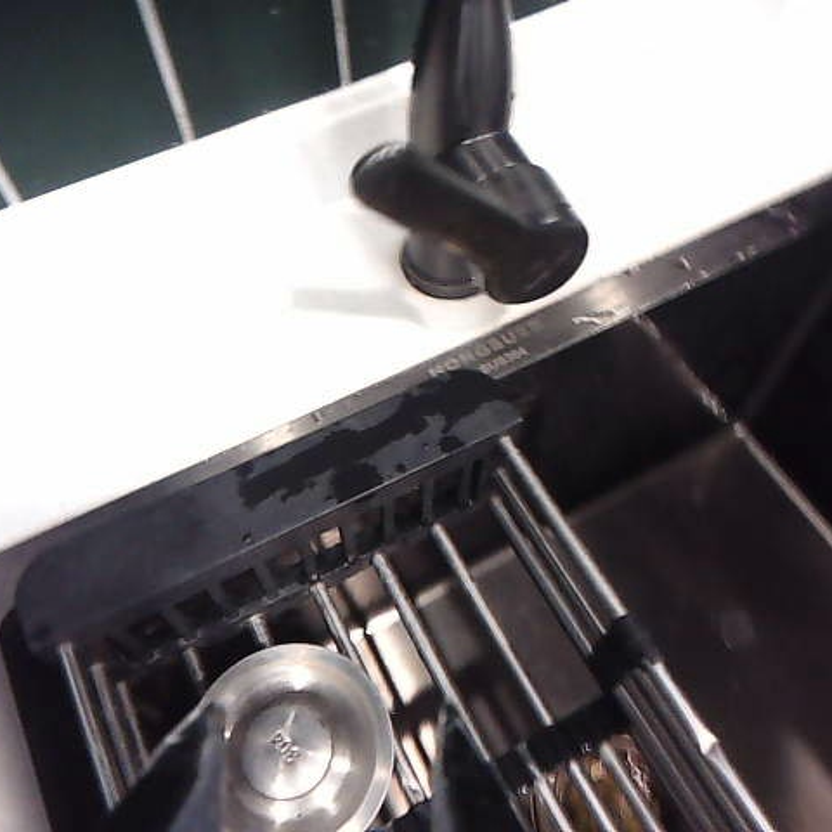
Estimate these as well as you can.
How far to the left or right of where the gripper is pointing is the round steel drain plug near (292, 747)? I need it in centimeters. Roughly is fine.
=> Left: 4 cm.
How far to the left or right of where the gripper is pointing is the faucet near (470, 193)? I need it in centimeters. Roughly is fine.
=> Right: 3 cm.
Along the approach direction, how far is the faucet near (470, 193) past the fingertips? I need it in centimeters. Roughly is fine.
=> Approximately 18 cm.
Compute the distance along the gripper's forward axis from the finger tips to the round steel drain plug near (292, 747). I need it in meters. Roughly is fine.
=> Approximately 0.15 m.
